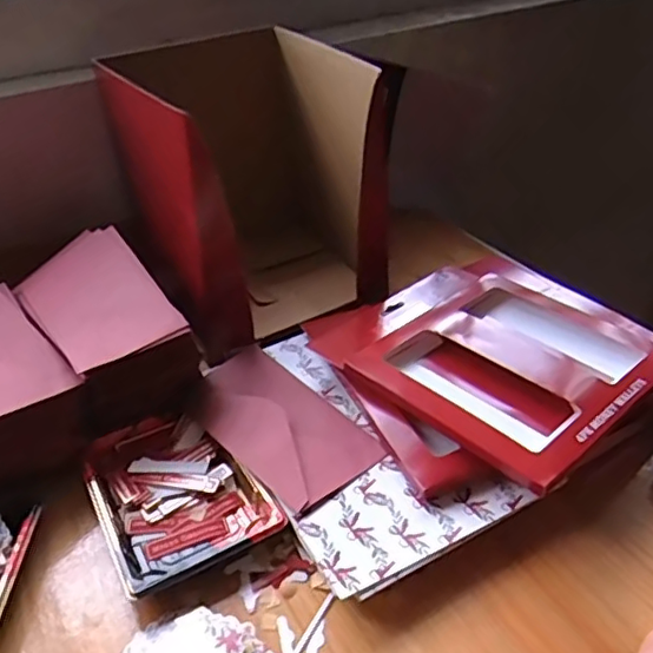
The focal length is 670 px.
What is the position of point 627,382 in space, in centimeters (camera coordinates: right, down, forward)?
(22.8, 4.2, 50.7)

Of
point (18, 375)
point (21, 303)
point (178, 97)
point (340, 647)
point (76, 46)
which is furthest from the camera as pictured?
point (76, 46)

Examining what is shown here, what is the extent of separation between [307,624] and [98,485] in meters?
0.20

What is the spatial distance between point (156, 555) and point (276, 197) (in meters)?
0.43

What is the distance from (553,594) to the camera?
16.81 inches

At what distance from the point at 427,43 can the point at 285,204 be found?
0.957 ft

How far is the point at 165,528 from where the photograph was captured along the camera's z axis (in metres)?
0.48

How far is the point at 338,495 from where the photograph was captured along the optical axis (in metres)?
0.47

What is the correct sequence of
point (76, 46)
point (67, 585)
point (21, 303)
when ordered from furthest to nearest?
point (76, 46)
point (21, 303)
point (67, 585)

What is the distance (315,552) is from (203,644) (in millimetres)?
87

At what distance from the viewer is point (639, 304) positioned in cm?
159.8

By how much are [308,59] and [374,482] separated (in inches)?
17.13

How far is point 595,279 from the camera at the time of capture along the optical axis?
1.55m

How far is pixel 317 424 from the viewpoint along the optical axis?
0.53 meters

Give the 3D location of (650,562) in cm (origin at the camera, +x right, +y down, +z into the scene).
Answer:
(21.2, 15.5, 43.9)

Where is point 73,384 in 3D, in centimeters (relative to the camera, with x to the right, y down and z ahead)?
(-19.6, 4.5, 51.9)

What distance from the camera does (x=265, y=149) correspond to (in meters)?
0.76

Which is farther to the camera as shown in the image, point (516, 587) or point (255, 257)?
point (255, 257)

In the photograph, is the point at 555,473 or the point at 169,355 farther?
the point at 169,355

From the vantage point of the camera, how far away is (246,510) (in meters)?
0.49

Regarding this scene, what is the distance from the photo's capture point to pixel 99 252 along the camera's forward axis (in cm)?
62.2

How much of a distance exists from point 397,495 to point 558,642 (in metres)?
0.13
